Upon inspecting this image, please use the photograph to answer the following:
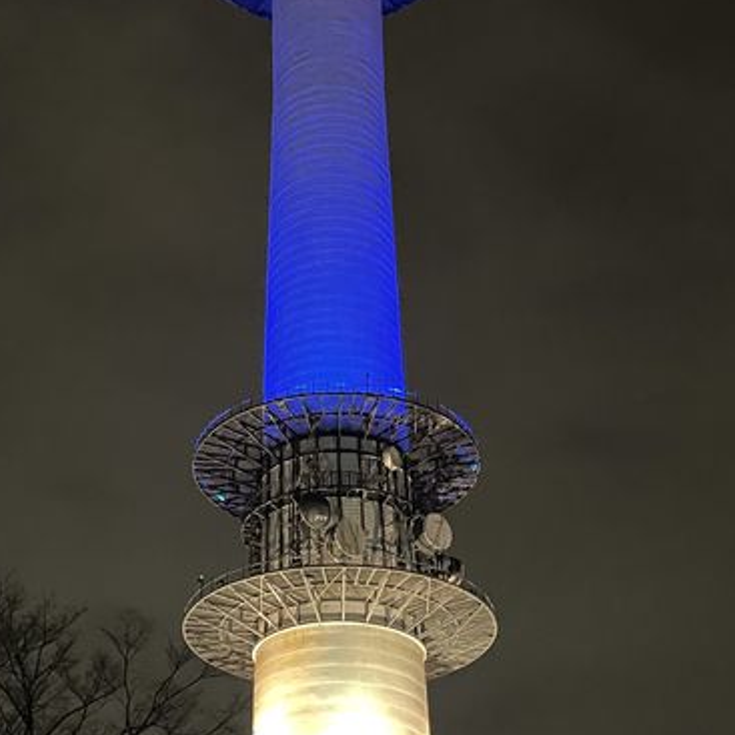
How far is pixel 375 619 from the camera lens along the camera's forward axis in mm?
52825

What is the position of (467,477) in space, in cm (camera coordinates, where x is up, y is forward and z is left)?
(-509, 6025, -459)

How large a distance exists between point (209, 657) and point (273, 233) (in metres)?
21.1

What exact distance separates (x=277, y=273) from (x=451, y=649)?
19.7 m

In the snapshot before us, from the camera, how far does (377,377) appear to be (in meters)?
58.8

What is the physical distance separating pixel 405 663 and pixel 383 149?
2758 cm

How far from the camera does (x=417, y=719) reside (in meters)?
52.3

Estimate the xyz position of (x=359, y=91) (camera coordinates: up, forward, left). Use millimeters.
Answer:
(14284, 67867, 446)

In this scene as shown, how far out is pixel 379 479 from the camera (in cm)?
5695

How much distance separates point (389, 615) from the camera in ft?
176

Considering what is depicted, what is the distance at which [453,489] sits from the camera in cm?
6024

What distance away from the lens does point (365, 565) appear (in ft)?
171

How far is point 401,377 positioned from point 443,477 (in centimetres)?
499

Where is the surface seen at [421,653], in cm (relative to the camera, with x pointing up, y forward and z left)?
(-1200, 5440, -226)

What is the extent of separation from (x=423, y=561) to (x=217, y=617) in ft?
30.4

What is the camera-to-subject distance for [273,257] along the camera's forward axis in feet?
211

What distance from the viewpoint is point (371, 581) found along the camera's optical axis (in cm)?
5270

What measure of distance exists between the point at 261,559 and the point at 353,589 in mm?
4929
